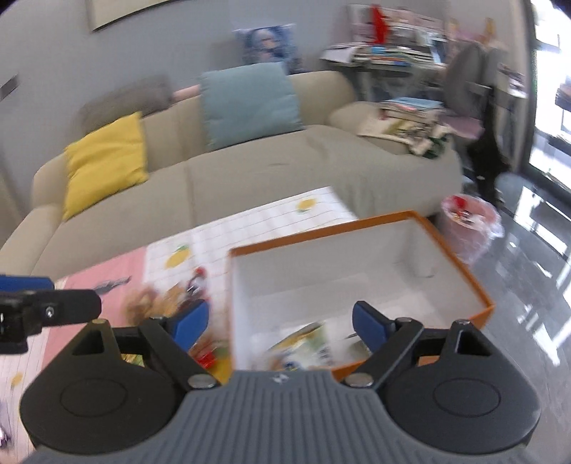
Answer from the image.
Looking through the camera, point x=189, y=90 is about 1181mm away.
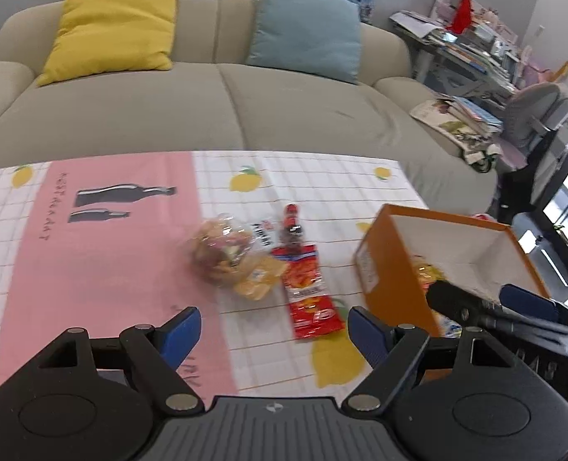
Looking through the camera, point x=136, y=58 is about 754mm away.
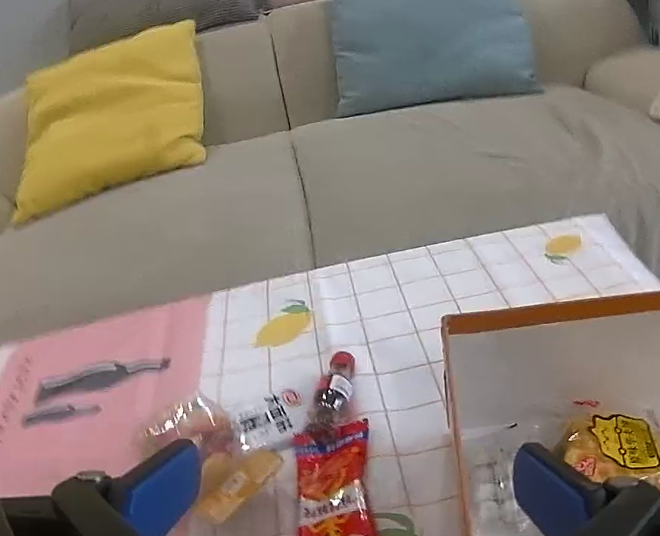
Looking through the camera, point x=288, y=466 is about 411mm away.
